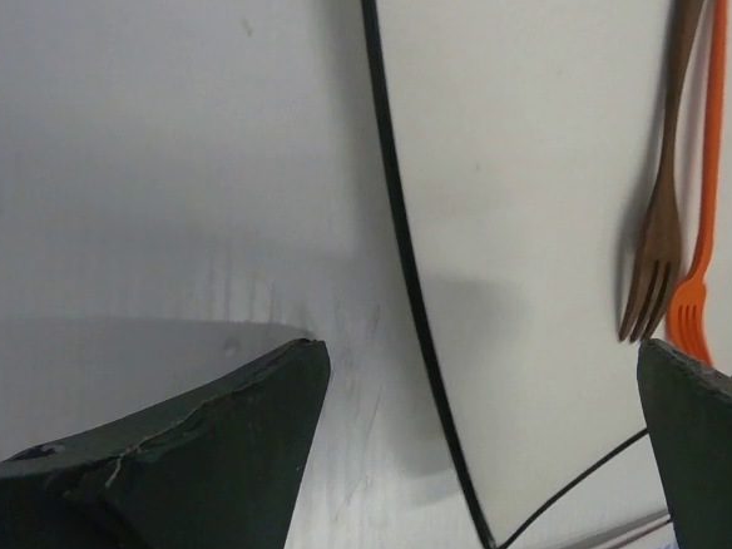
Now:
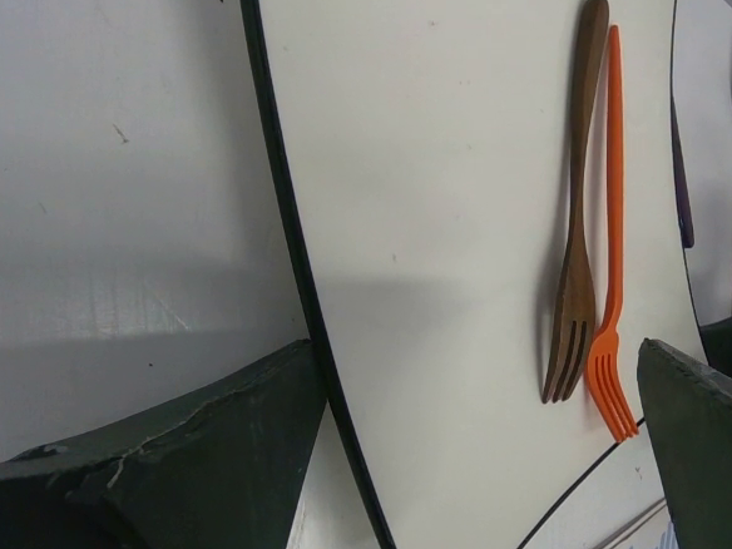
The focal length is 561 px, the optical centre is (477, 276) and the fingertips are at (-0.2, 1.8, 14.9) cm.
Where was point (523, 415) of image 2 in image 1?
[597, 354]
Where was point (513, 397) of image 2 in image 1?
[587, 334]
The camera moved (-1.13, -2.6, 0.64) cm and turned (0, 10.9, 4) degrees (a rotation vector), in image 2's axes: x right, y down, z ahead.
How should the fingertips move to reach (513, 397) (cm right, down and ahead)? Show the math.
Match in image 1: (587, 334)
Lens distortion: small
Without the rotation = (587, 334) rotated by (0, -10.9, -4) degrees = (483, 329)
Shift in y = 329 − 397 = -68 px
Pixels from centre = 329 − 276 = 53 px
Depth = (focal length × move down − pixels from centre × move ahead) ÷ shift = (561 × (-2.6) − 53 × 0.64) ÷ (-68) = (-1458.6 − 33.92) ÷ (-68) = -1492.52 ÷ (-68) = 21.9 cm
Right of the camera = (x − centre x) × depth ÷ focal length = (513 − 477) × 21.9 ÷ 561 = 1.4 cm
Down from the camera = (y − centre y) × depth ÷ focal length = (397 − 276) × 21.9 ÷ 561 = 4.7 cm
From the fingertips = (right, down, depth) − fingertips = (1.4, 4.7, 21.9) − (-0.2, 1.8, 14.9) = (1.6, 2.9, 7.0) cm
If I closed now, would that point be between the fingertips? no
